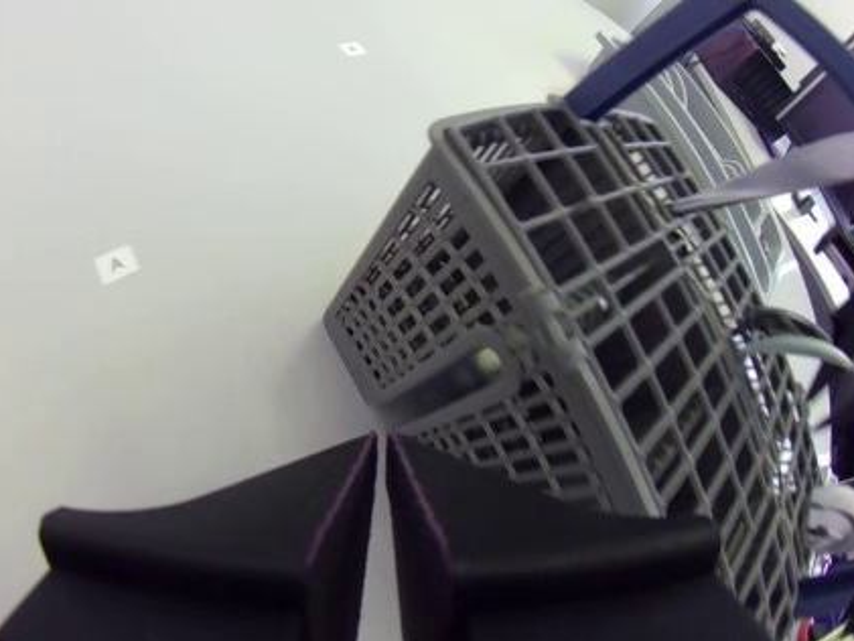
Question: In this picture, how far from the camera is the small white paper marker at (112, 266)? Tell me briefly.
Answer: The depth of the small white paper marker at (112, 266) is 178 mm.

